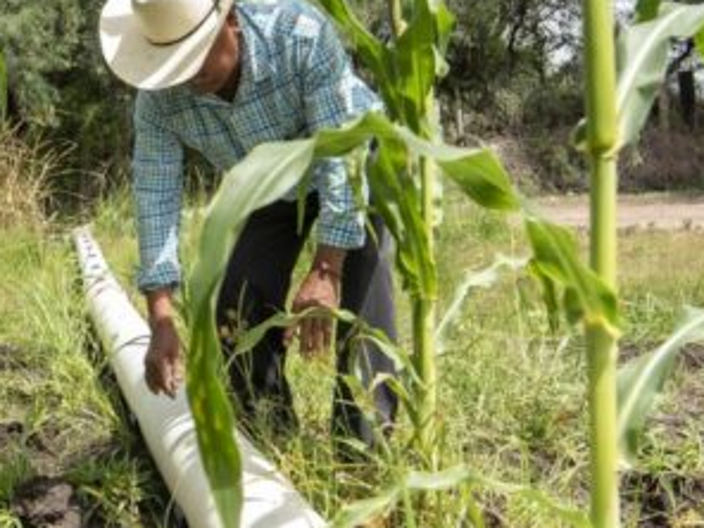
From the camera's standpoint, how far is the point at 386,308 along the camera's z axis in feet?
9.15

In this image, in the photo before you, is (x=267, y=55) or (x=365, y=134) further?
(x=267, y=55)

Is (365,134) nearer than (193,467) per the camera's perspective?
Yes

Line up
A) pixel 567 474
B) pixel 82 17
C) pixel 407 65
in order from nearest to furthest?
1. pixel 407 65
2. pixel 567 474
3. pixel 82 17

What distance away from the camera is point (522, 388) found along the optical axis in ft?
9.83

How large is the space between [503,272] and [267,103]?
87cm

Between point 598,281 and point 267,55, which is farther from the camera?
point 267,55

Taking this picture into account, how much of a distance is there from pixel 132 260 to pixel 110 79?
895cm

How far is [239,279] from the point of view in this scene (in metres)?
2.90

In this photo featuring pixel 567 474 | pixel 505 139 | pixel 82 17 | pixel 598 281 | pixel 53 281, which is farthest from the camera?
pixel 505 139

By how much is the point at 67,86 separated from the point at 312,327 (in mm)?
12747

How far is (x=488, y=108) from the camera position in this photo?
2112 centimetres

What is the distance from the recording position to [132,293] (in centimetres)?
488

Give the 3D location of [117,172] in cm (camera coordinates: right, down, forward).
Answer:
(-325, -127, 1418)

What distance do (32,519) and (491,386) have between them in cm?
133

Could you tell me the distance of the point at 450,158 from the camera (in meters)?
1.16

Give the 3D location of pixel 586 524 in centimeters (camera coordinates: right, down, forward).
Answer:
(25, 29, 122)

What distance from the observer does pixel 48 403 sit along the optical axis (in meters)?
3.13

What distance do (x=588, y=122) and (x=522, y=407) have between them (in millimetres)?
1818

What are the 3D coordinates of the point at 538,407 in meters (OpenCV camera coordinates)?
(0.48, 0.38, 2.89)

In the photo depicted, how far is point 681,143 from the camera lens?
711 inches

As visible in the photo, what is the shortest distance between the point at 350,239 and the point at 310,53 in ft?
1.56

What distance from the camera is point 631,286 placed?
5181 millimetres
